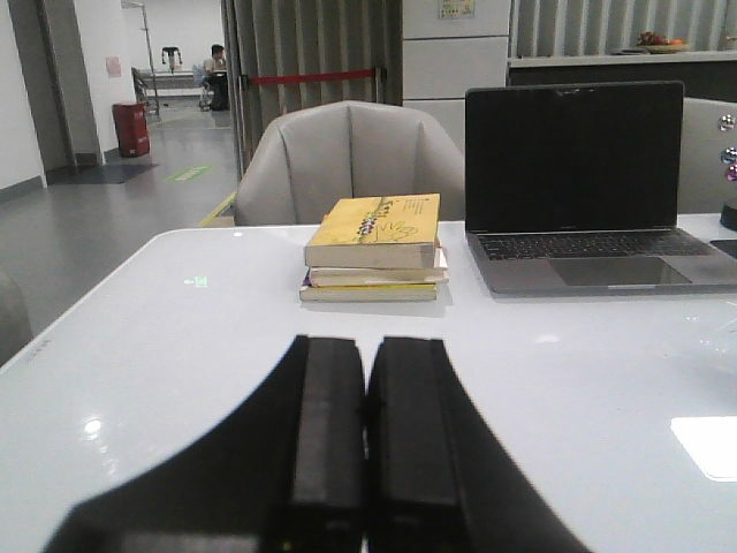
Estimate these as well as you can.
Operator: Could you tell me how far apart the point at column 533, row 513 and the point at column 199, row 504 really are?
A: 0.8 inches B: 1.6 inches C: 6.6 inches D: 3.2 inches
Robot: B: 1.6 inches
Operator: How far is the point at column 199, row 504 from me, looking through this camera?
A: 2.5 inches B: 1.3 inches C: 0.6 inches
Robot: A: 2.5 inches
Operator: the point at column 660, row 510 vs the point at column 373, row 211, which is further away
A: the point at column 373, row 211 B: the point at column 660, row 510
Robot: A: the point at column 373, row 211
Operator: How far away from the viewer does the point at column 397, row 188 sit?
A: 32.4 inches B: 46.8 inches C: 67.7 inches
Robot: B: 46.8 inches
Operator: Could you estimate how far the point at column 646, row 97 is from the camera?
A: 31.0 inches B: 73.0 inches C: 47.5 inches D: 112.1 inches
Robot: A: 31.0 inches
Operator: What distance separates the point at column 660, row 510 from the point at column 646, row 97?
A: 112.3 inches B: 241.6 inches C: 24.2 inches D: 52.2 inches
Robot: C: 24.2 inches
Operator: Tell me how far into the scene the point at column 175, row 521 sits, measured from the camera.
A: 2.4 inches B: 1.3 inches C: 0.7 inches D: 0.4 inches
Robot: A: 2.4 inches
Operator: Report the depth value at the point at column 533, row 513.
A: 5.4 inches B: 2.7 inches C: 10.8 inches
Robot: B: 2.7 inches
